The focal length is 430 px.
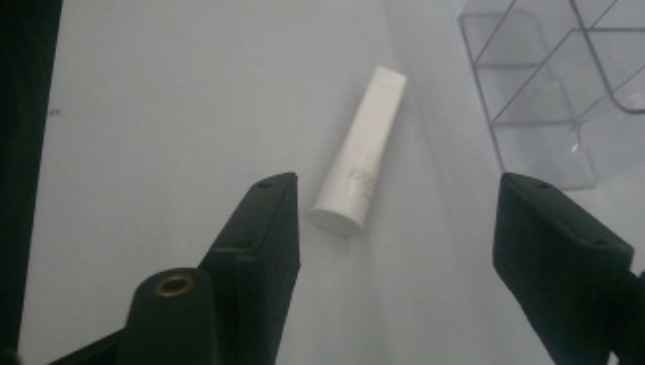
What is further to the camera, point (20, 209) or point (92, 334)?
point (20, 209)

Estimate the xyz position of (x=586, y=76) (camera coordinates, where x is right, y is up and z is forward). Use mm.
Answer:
(103, 42, 161)

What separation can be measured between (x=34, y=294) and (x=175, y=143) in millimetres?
87

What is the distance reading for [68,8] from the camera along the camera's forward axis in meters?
0.242

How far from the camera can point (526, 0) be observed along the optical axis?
0.646 ft

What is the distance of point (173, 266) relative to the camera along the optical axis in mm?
199

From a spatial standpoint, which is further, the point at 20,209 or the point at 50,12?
the point at 50,12

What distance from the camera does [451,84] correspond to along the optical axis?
0.253 meters

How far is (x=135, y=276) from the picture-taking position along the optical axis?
0.194 metres

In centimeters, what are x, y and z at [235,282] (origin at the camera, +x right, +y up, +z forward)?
(-1.4, -1.6, 7.0)

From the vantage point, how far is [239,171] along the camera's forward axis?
0.713ft

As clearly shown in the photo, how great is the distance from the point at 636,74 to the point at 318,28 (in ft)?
0.558

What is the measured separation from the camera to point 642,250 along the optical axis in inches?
8.82

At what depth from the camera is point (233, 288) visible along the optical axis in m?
0.070

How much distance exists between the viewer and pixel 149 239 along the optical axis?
7.90 inches

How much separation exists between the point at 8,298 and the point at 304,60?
180mm

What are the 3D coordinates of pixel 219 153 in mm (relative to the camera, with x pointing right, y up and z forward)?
(-51, 14, 220)

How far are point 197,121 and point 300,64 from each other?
0.217 feet

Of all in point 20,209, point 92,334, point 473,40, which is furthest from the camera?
point 473,40

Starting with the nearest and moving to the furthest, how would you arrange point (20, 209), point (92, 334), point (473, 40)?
1. point (92, 334)
2. point (20, 209)
3. point (473, 40)

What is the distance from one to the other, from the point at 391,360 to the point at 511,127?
0.131m

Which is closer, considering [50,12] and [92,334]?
[92,334]

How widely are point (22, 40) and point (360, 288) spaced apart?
22.1cm
